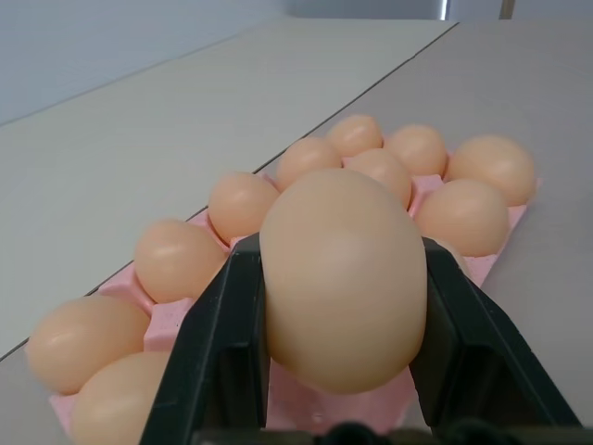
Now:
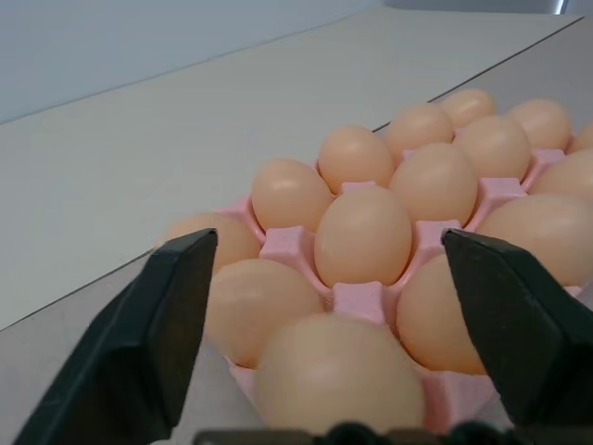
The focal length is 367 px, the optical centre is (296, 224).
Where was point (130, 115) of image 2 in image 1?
[10, 161]
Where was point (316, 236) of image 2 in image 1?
hidden
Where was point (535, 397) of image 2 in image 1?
on the gripper
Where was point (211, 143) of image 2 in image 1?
[105, 188]
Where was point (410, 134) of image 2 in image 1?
[299, 172]
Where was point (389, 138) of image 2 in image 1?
[280, 176]
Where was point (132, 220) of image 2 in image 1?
[13, 297]
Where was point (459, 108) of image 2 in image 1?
[346, 135]
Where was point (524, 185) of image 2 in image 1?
[408, 215]
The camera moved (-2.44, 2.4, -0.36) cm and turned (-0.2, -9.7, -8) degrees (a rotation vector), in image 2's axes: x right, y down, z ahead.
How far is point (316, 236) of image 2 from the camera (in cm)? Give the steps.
Match in image 1: hidden, so can't triangulate
Estimated depth ~ 15.3 cm
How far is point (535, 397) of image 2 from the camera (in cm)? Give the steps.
Match in image 1: it moves with the camera, so can't triangulate
Estimated depth ~ 6.5 cm
